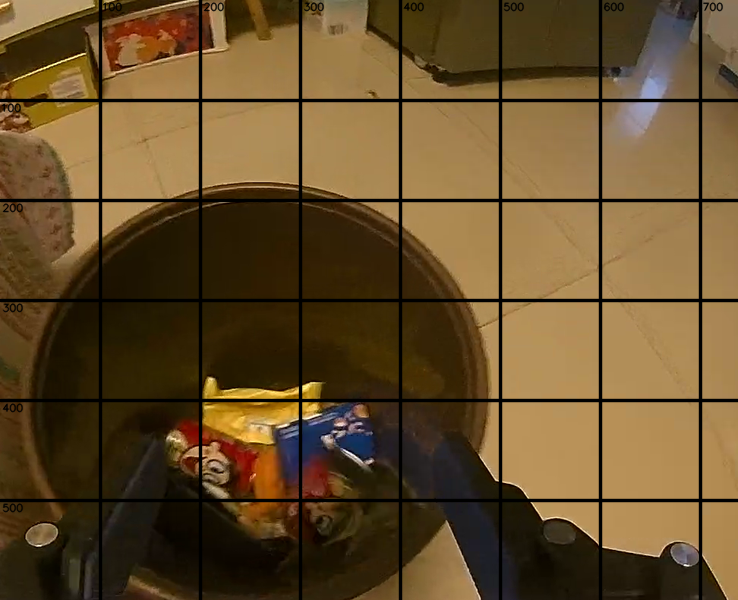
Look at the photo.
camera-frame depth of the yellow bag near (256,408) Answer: Around 16.7 inches.
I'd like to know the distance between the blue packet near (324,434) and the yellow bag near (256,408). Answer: Around 2.7 inches.
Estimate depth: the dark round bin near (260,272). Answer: Around 13.4 inches.
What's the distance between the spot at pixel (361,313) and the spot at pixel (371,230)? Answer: Around 3.0 inches.
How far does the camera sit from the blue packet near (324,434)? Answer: Around 16.4 inches.
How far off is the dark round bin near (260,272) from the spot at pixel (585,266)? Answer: Around 22.3 inches.
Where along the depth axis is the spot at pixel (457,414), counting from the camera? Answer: Around 9.7 inches.
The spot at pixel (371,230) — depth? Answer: Around 11.7 inches.
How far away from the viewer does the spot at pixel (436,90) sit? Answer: Around 37.6 inches.
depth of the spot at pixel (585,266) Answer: Around 27.7 inches.
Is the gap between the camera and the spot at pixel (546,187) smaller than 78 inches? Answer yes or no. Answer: Yes.
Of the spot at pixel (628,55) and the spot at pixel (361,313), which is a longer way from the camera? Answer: The spot at pixel (628,55).
